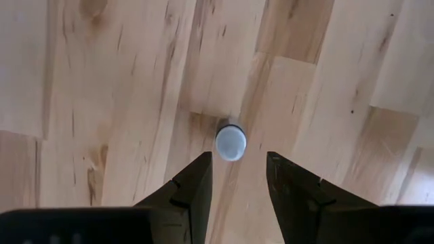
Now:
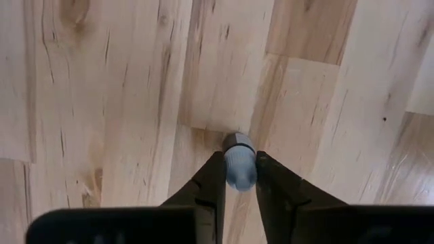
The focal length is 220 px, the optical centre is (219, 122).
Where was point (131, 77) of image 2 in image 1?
[139, 65]
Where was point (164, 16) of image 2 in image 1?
[171, 15]
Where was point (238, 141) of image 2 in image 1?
[230, 123]
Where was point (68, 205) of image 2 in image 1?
[73, 180]
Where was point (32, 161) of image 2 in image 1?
[44, 138]
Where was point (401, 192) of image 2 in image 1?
[365, 174]
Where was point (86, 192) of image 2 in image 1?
[91, 167]
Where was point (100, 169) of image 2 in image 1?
[105, 148]
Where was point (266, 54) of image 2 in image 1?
[256, 52]
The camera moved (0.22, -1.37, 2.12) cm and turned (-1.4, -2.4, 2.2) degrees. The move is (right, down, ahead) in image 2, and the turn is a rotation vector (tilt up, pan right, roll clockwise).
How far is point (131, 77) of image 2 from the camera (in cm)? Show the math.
Same point in image 1: (139, 65)
Lens distortion: small
Corrected for the turn = (139, 65) rotated by (1.4, 2.4, -2.2) degrees = (147, 63)
Shift in x = 147 - 131 = 16 px
Pixels from centre = 147 - 219 = -72 px
Depth = (focal length · move right - pixels from centre · move ahead) / shift = (220 · 0.22 - (-72) · 2.12) / 16 = (48.4 - (-152.64)) / 16 = 201.04 / 16 = 12.6 cm
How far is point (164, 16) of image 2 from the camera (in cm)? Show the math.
Same point in image 1: (171, 15)
Lens distortion: small
Corrected for the turn = (171, 15) rotated by (1.4, 2.4, -2.2) degrees = (176, 11)
Shift in x = 176 - 164 = 12 px
Pixels from centre = 176 - 219 = -43 px
Depth = (focal length · move right - pixels from centre · move ahead) / shift = (220 · 0.22 - (-43) · 2.12) / 12 = (48.4 - (-91.16)) / 12 = 139.56 / 12 = 11.6 cm
